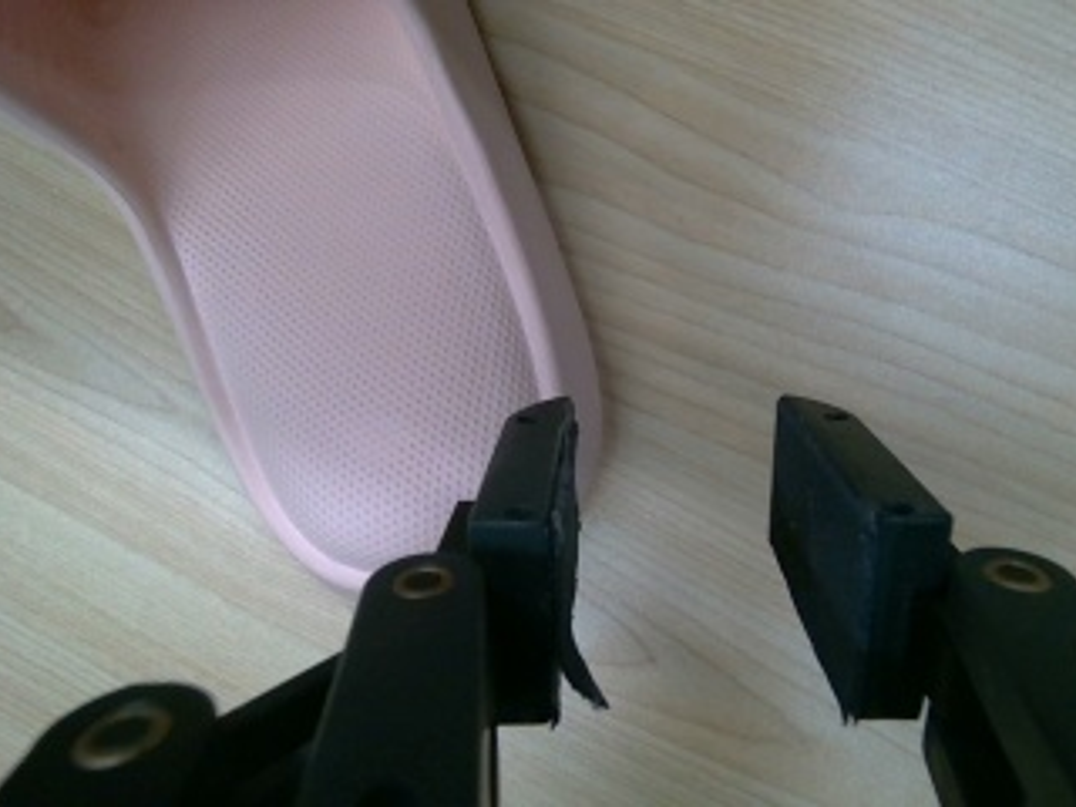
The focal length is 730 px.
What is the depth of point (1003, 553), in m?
0.073
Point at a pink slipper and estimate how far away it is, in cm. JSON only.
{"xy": [290, 136], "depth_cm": 16.8}
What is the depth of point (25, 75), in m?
0.148
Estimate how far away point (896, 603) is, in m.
0.073
